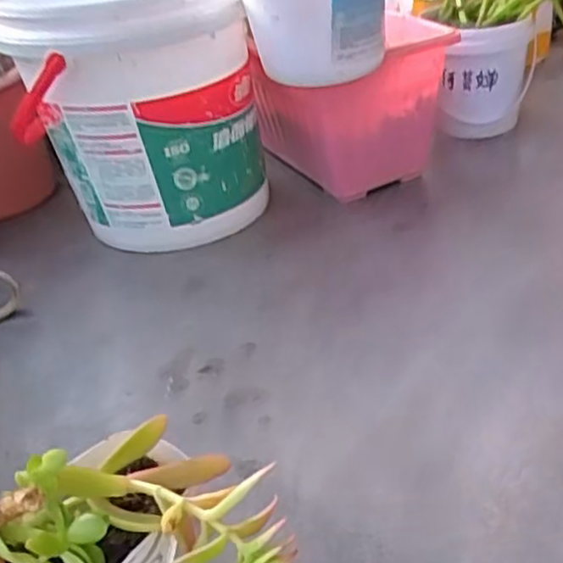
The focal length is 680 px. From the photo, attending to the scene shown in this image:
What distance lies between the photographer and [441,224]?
802 mm

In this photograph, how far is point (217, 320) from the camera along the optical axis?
709mm

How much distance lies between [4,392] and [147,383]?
123 mm

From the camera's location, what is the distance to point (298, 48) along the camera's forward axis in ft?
2.391

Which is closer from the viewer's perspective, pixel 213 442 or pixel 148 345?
pixel 213 442

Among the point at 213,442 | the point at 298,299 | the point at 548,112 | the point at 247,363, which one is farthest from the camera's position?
the point at 548,112

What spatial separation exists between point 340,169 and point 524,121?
357 mm

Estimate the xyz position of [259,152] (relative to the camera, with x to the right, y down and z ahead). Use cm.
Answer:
(-2.0, -15.0, 86.0)

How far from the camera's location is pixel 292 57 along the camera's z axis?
0.737 meters

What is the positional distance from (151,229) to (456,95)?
456 millimetres

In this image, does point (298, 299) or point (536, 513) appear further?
point (298, 299)

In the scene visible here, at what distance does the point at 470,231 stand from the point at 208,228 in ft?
0.994

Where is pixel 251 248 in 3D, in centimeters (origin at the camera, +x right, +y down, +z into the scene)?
(-3.0, -3.5, 82.1)

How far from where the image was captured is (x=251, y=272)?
786 millimetres

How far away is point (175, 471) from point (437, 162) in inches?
27.46

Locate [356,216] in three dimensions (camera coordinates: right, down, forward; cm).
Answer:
(9.4, -7.6, 84.0)

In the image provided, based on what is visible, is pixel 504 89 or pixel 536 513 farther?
pixel 504 89

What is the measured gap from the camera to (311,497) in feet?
1.622

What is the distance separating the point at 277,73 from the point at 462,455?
46.1cm

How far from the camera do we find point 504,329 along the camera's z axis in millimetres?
625

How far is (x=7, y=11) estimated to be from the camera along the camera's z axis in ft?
2.328

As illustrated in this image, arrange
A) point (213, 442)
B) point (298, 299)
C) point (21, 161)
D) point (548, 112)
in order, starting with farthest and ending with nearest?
point (548, 112)
point (21, 161)
point (298, 299)
point (213, 442)

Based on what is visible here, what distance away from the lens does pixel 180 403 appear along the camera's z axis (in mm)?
604
